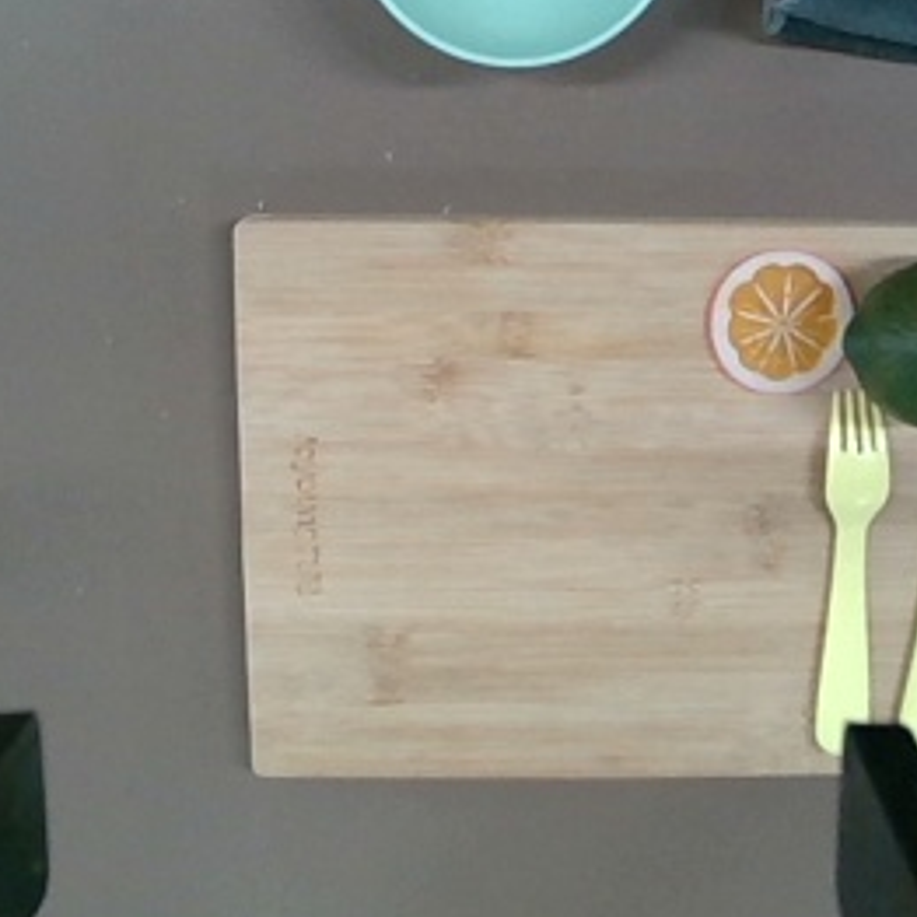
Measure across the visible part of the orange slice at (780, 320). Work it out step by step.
Physical span ≈ 5.5 cm
Edge pixels: (780, 253), (780, 390)
Apparent span = 390 - 253 = 137 px
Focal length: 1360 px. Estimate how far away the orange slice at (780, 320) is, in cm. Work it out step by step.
Depth = focal length * physical span / apparent span = 1360 * 5.5 / 137 = 54.6 cm
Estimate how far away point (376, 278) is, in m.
0.535
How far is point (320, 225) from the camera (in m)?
0.532
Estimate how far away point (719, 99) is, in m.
0.537
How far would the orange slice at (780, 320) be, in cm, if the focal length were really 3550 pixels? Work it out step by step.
Depth = focal length * physical span / apparent span = 3550 * 5.5 / 137 = 142.5 cm
